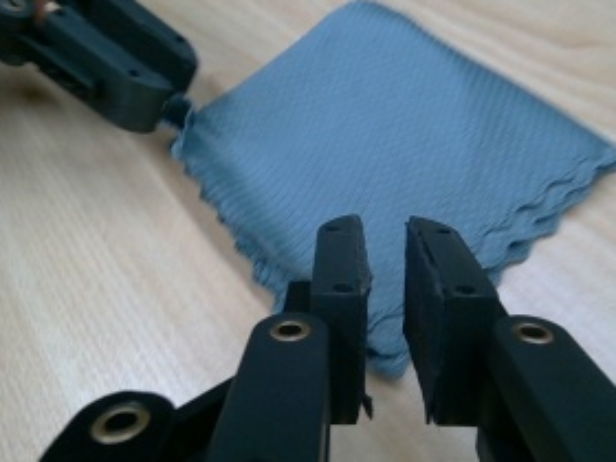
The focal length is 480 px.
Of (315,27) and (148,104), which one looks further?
(315,27)

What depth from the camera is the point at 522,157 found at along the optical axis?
160mm

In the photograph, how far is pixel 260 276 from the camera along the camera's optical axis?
151 mm

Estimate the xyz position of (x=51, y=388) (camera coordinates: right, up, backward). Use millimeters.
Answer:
(-75, -46, -143)

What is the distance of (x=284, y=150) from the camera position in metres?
0.182

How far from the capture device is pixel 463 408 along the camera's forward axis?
0.074 metres

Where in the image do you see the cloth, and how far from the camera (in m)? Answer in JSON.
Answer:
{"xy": [397, 133], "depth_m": 0.176}

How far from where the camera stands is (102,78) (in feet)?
0.508

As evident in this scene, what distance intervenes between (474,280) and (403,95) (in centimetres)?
12.7

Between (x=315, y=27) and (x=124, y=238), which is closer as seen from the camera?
(x=124, y=238)

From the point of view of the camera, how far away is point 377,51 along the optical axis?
19.9 cm

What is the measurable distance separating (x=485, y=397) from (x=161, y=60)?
157mm

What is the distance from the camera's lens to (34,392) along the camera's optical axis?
143 mm

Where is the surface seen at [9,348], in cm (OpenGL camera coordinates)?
(-9.2, -3.7, -15.3)

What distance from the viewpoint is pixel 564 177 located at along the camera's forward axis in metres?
0.153

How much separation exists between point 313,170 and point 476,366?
0.372 ft
